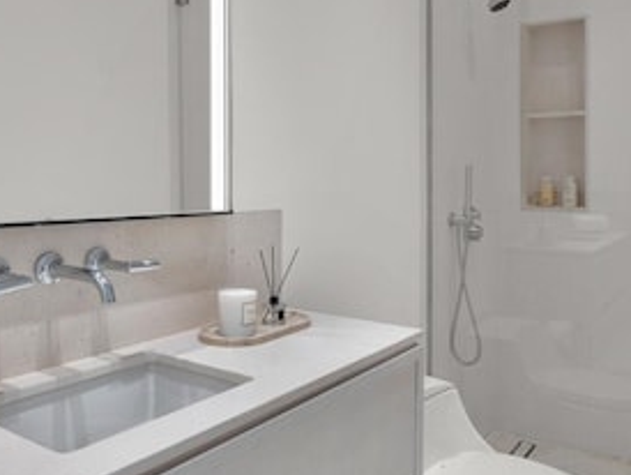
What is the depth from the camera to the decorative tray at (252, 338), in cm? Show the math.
Edge pixels: (199, 341), (311, 322)
Actual span across the view ≈ 24.1 cm
Span in the image = √((311 - 199)² + (341 - 322)²) = 114 px
Focal length ≈ 620 px
Depth = focal length × actual span / span in the image = 620 × 24.1 / 114 = 131.1 cm
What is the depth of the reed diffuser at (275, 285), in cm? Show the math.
Edge pixels: (278, 247), (271, 324)
Actual span across the view ≈ 20.0 cm
Span in the image = √((278 - 271)² + (324 - 247)²) = 77 px
Depth = focal length × actual span / span in the image = 620 × 20.0 / 77 = 161.0 cm
